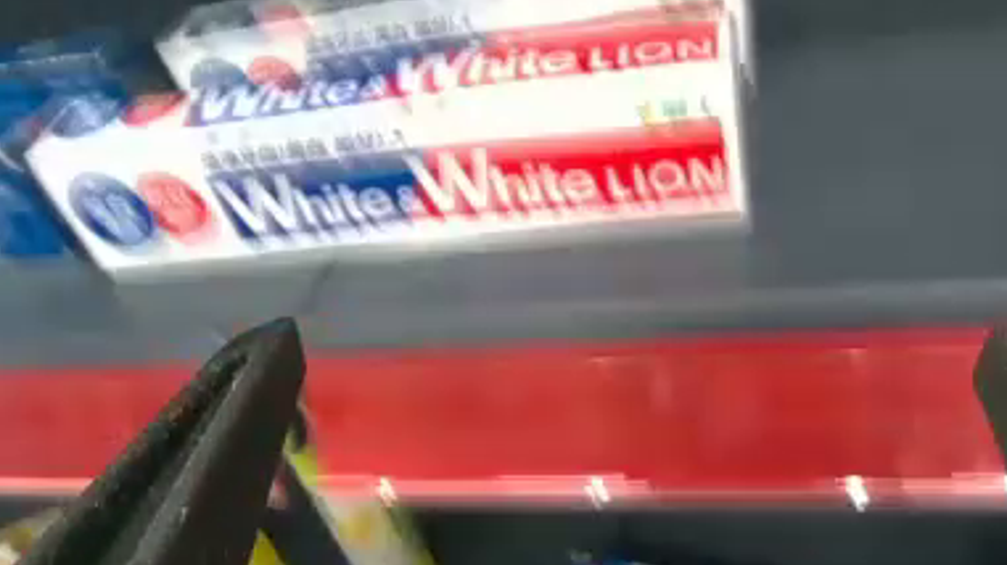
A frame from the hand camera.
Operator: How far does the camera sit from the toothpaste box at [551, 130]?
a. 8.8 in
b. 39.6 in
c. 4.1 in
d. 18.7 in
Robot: a
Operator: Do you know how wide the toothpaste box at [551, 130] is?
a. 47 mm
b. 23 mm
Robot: a
